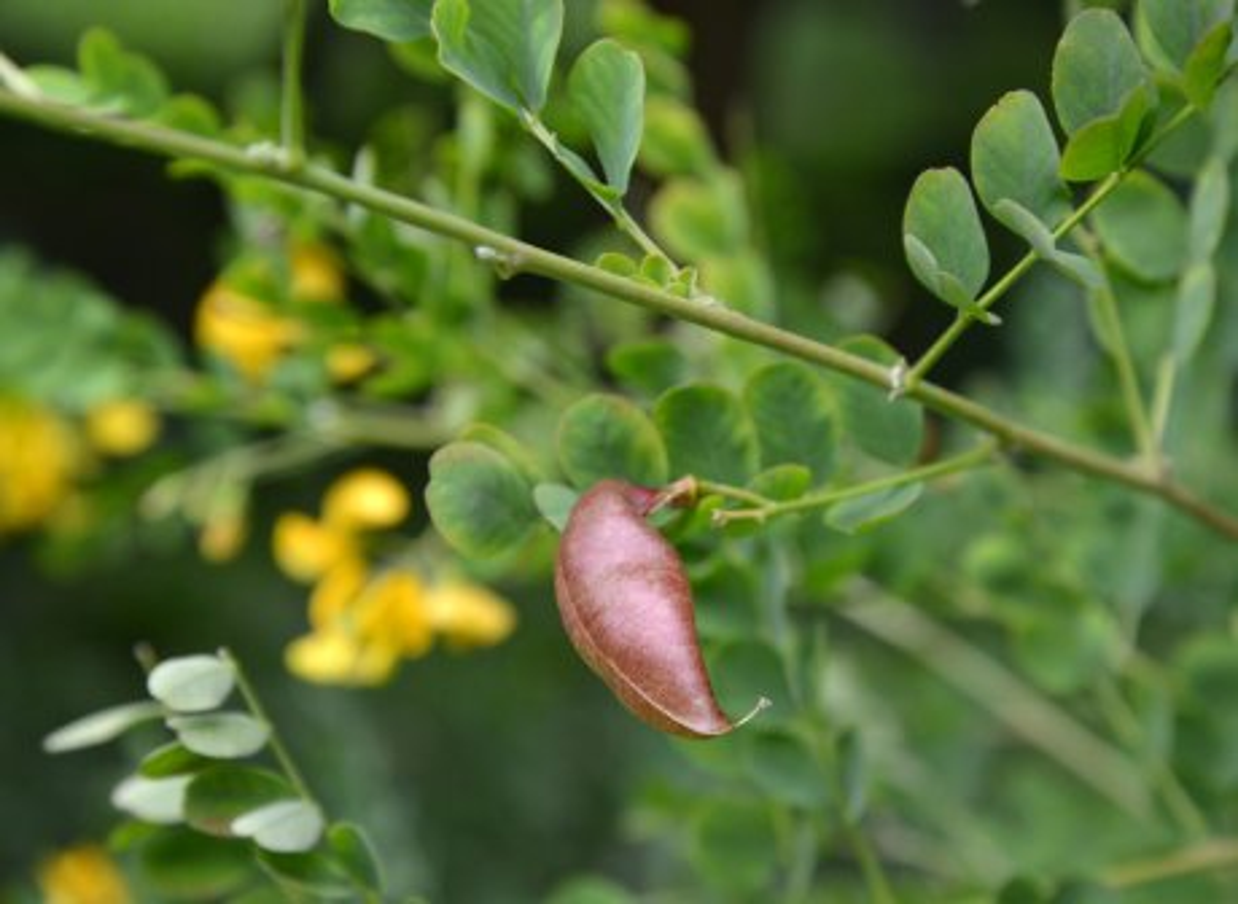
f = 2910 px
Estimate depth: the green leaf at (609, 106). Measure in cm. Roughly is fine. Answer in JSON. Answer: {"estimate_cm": 40}
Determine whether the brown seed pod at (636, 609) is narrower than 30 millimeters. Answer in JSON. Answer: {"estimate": true}
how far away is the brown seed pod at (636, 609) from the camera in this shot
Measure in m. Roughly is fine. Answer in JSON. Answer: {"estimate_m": 0.37}
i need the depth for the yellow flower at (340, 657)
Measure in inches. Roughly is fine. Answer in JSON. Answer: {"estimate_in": 21}
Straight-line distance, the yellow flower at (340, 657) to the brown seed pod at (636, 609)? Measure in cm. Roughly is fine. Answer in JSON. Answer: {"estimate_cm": 17}
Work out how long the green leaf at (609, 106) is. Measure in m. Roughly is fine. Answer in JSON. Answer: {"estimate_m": 0.02}
